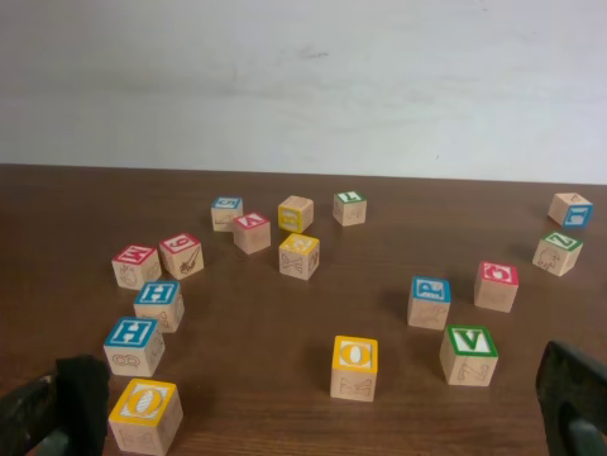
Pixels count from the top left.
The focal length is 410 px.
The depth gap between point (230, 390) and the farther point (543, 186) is 302 millimetres.
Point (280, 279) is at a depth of 414 millimetres.
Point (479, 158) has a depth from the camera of 610 millimetres.
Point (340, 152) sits 627 millimetres from the camera.
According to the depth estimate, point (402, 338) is 340 millimetres from the camera.
